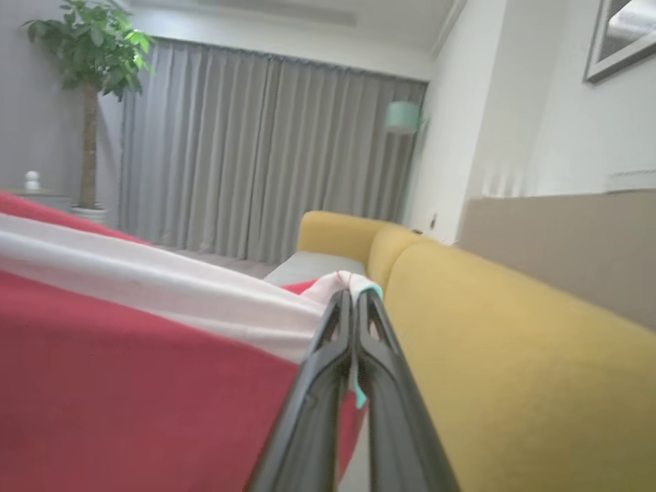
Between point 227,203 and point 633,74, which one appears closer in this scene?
point 633,74

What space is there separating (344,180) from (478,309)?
123.24 inches

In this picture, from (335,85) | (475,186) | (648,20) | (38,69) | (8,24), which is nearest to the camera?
(648,20)

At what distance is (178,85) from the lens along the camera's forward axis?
3.544 m

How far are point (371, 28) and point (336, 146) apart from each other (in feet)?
3.556

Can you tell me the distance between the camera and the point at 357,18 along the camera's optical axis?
308.6 cm

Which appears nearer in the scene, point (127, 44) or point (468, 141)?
point (468, 141)

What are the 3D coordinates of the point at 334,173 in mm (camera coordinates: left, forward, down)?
(-72, 3562, -746)

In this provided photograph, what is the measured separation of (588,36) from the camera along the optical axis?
124.4cm

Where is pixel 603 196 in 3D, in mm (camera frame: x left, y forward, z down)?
(-579, 669, -106)

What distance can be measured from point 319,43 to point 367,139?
3.206 feet

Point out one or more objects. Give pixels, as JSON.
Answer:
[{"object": "white band", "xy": [118, 273]}]

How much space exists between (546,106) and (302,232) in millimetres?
1840

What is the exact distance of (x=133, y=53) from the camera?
2.896m

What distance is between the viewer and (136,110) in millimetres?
3591

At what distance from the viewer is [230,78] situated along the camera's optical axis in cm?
351.5

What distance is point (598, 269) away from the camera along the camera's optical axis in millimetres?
643

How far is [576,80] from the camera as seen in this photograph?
1.267 meters
